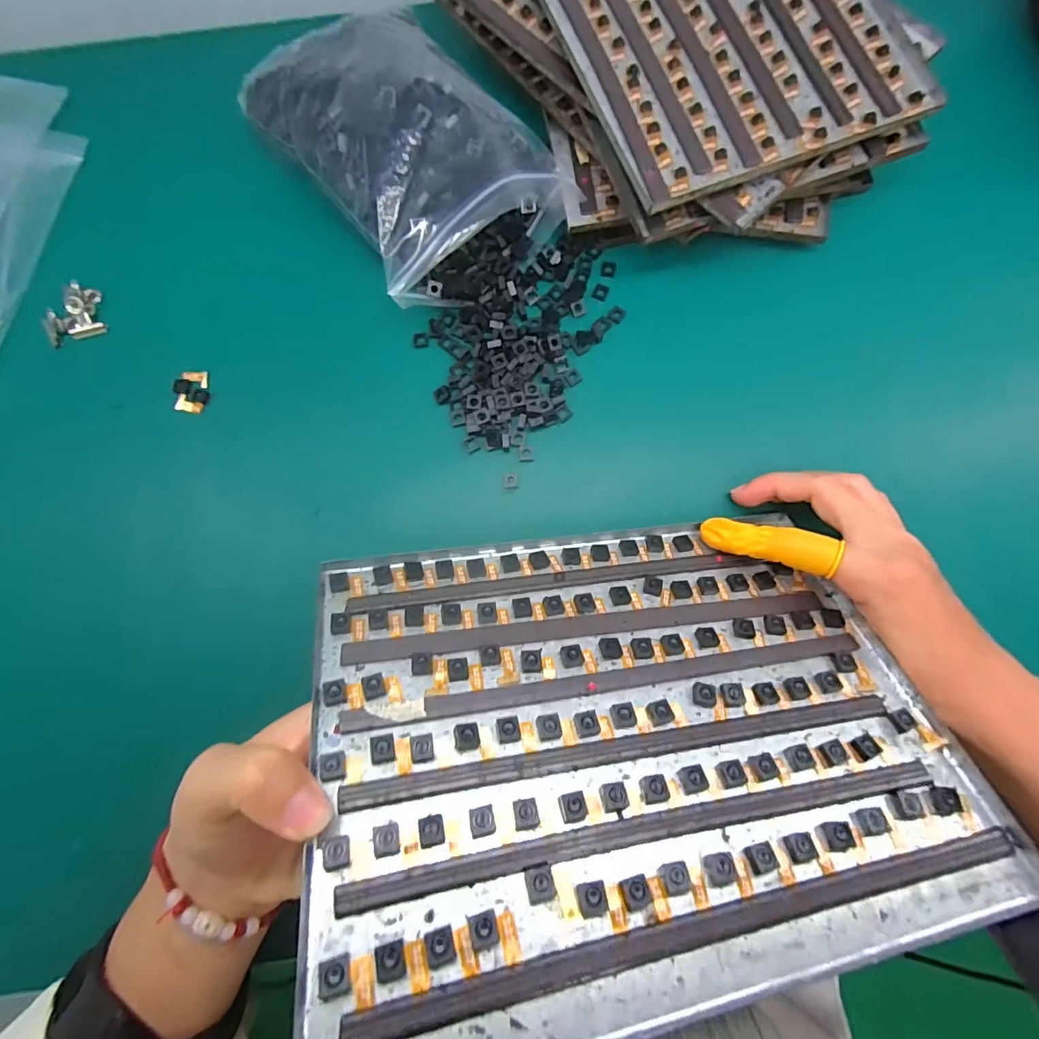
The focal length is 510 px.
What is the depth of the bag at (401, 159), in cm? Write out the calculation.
Edge pixels: (344, 17), (534, 253)
Real size: about 18.4 cm
Apparent size = sqrt((534 - 344)^2 + (253 - 17)^2) = 303 px
Distance = focal length * real size / apparent size = 510 * 18.4 / 303 = 31.0 cm
